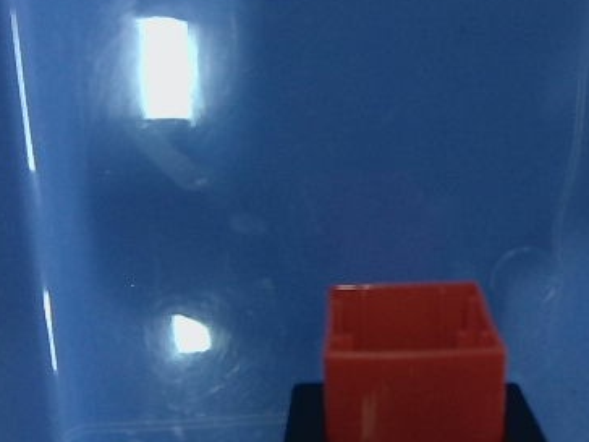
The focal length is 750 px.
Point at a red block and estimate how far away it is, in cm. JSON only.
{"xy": [413, 350], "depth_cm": 14.2}
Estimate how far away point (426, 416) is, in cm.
13.1
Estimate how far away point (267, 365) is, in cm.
17.9
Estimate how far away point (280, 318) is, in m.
0.17
